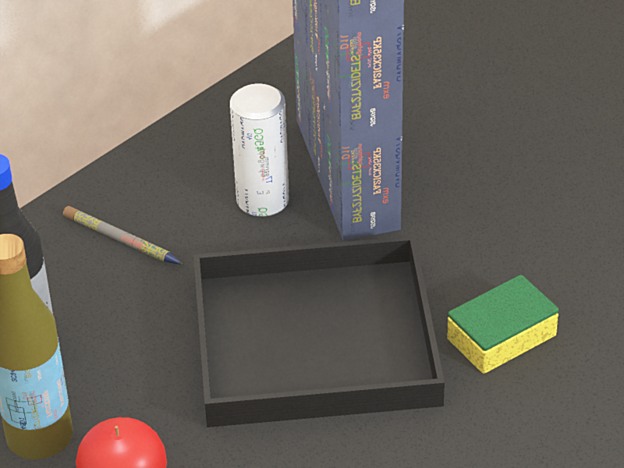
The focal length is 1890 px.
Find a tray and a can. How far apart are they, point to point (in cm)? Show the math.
Tray: at (316, 331), depth: about 176.9 cm
Can: at (260, 150), depth: about 182.6 cm
Offset across the image: about 18.1 cm
Depth offset = 182.6 - 176.9 = 5.7 cm
Total distance = sqrt(offset across the image^2 + depth offset^2) = sqrt(18.1^2 + 5.7^2) = 19.0 cm
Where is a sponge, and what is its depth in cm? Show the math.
Pixel: (502, 324)
Edge pixels: (457, 347), (547, 299)
Size in pixels = sqrt((547 - 457)^2 + (347 - 299)^2) = 102 px
Physical size: about 9.5 cm
Depth = focal length * physical size / size in pixels = 1890 * 9.5 / 102 = 176.0 cm
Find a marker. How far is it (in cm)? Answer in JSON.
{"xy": [120, 235], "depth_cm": 186.1}
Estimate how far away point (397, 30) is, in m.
1.70
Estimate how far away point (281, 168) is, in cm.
185.5
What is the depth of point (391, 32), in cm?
170.2
